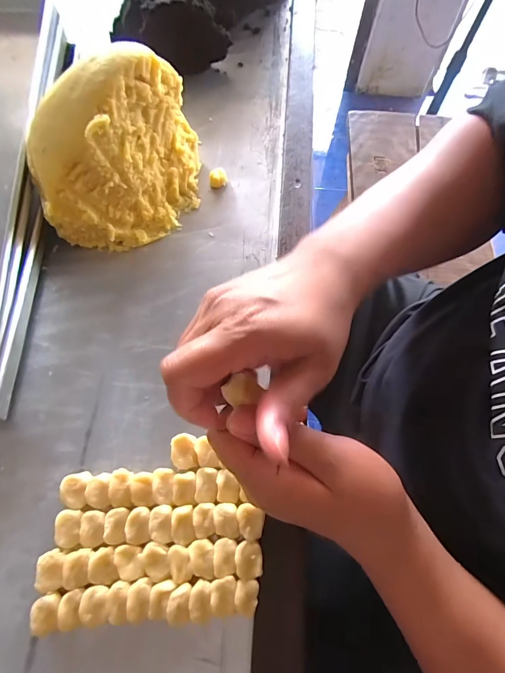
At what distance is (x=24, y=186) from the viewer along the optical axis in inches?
13.74

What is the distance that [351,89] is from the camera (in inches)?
63.22

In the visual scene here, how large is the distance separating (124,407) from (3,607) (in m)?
0.158

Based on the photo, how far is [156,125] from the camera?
1.150 ft

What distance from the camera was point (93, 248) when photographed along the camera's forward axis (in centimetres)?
38.5

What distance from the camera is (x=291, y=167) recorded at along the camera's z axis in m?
0.427

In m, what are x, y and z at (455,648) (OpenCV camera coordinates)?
(0.111, 0.172, 0.194)

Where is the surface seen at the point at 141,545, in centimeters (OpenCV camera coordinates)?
(-8.3, 15.6, 26.3)

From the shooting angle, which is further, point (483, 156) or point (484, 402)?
point (483, 156)

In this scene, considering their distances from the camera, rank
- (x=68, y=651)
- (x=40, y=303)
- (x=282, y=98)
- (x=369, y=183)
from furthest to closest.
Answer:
(x=369, y=183) > (x=282, y=98) > (x=40, y=303) > (x=68, y=651)

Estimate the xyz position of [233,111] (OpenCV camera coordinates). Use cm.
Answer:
(-2.5, -30.1, 47.1)

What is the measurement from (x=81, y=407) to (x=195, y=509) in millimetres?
136

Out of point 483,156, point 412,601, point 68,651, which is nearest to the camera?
point 412,601

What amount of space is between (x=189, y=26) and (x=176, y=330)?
0.419 meters

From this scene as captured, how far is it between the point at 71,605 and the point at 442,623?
0.773ft

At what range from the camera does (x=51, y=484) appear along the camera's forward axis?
289 mm

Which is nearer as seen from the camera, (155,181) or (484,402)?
(484,402)

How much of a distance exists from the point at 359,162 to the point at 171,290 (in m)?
0.615

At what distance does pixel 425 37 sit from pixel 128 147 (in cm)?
167.0

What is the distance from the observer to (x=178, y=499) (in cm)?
27.4

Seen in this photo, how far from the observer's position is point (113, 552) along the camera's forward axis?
0.845 ft

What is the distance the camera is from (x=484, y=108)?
28.9cm

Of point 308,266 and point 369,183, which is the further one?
point 369,183
